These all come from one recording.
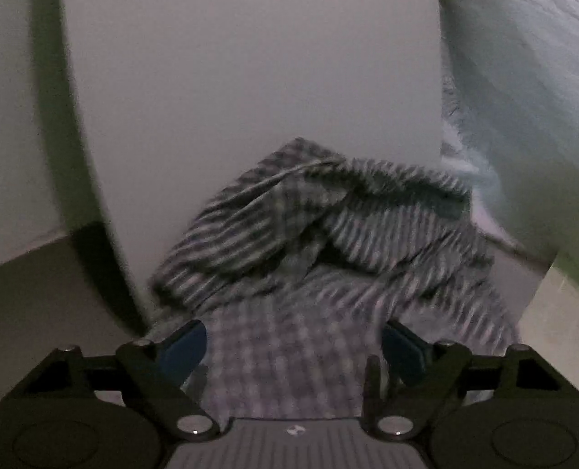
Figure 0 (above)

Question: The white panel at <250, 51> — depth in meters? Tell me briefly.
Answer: Estimated at 0.228 m.

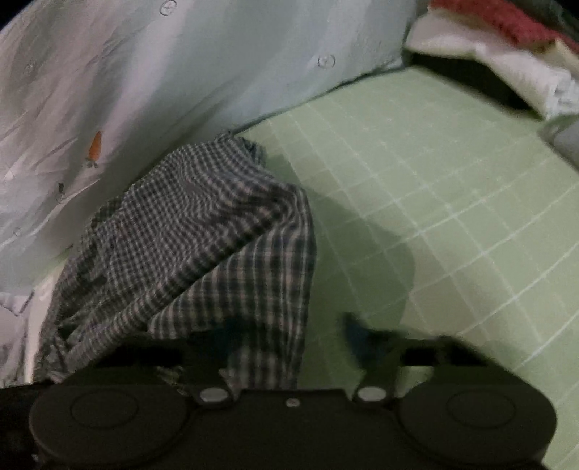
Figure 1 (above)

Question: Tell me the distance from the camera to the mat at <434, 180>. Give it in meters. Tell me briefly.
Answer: Maybe 0.242 m.

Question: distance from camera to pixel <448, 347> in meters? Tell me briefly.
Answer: The depth is 0.076 m.

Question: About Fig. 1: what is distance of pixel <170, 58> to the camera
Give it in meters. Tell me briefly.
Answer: Estimated at 0.304 m.

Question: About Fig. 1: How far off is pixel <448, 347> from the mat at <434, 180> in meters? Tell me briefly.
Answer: I get 0.215 m.

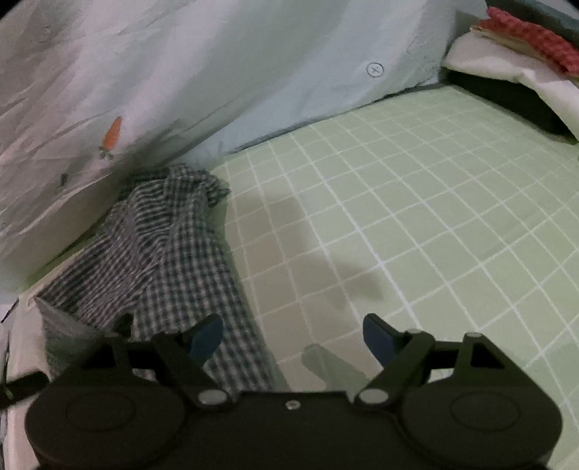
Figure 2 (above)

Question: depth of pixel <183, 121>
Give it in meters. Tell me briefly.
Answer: Roughly 0.373 m.

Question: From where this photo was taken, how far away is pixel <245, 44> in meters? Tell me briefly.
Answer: 0.324 m.

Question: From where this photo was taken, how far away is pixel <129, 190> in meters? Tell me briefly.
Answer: Looks like 0.405 m.

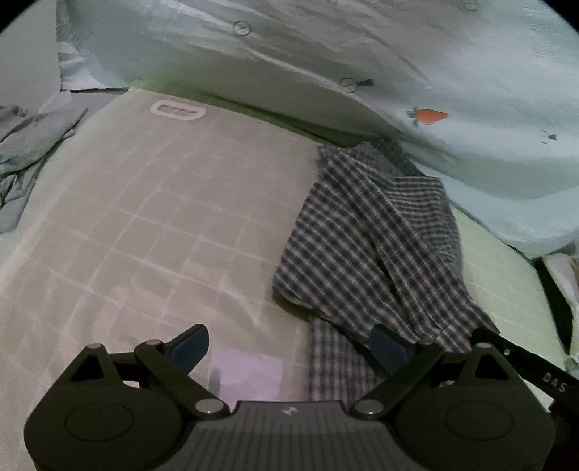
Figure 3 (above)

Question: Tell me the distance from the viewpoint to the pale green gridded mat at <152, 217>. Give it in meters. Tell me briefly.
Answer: Somewhere near 0.247 m.

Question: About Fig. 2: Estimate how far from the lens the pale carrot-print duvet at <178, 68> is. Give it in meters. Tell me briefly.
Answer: Estimated at 0.314 m.

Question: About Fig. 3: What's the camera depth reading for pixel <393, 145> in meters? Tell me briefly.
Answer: Depth: 0.417 m.

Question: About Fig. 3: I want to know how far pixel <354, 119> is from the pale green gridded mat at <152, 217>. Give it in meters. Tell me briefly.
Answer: Looks like 0.345 m.

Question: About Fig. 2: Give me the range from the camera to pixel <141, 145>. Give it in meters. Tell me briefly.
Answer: Around 0.366 m.

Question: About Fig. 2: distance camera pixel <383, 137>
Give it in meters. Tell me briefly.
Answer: Its depth is about 0.369 m.

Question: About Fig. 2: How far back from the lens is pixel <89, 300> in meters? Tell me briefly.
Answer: 0.298 m, roughly.

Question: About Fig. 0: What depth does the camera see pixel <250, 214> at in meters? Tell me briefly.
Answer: Roughly 0.237 m from the viewpoint.

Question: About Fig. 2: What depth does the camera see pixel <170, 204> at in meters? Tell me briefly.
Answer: 0.352 m or so.

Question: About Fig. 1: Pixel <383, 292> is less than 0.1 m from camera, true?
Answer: no

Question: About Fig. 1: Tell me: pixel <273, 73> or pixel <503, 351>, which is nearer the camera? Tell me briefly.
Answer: That would be pixel <503, 351>.

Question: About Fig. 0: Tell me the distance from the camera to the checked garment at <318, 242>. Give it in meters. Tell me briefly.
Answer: 0.262 m or so.

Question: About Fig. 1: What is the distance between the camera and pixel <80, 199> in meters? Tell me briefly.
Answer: It's roughly 0.418 m from the lens.

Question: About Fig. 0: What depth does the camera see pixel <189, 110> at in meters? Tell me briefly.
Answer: The depth is 0.223 m.

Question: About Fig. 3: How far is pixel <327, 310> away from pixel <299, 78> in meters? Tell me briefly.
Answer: Roughly 0.349 m.

